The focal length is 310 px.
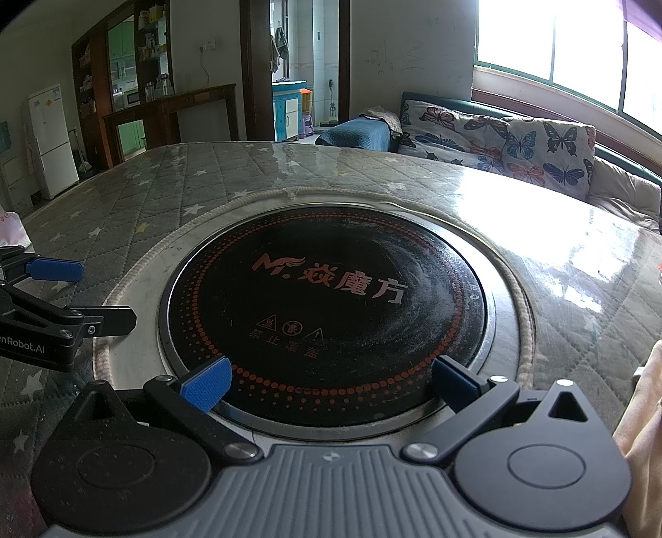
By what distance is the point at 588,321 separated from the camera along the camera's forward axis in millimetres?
173

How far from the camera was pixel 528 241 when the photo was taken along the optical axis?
0.261m

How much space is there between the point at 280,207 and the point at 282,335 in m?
0.173

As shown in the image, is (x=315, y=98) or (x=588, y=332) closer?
(x=588, y=332)

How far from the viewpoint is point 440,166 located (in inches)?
16.75

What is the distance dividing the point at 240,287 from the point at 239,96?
2.468m

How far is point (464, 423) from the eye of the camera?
2.61 inches

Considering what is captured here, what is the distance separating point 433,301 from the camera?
198 mm

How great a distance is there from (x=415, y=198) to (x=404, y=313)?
0.606 ft

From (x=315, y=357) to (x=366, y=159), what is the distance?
0.364 meters

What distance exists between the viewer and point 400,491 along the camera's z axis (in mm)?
45

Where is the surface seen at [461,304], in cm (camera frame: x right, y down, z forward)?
(8.8, 1.2, 19.5)

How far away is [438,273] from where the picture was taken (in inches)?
8.77

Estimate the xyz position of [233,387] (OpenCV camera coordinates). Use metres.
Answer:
(-0.051, 0.052, 0.148)

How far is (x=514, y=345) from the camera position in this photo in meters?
0.166

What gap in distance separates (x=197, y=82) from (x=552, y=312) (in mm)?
2893

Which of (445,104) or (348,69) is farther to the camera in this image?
(348,69)

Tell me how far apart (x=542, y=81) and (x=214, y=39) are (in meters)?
2.664

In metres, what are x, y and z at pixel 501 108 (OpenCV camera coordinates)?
(1.083, -1.138, 1.497)

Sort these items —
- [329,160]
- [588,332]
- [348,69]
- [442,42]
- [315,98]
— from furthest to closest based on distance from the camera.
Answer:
[315,98], [348,69], [442,42], [329,160], [588,332]

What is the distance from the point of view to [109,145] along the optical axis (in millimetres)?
2198

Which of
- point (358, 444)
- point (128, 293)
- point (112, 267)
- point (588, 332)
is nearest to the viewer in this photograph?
point (358, 444)

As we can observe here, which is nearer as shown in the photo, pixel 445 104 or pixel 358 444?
pixel 358 444
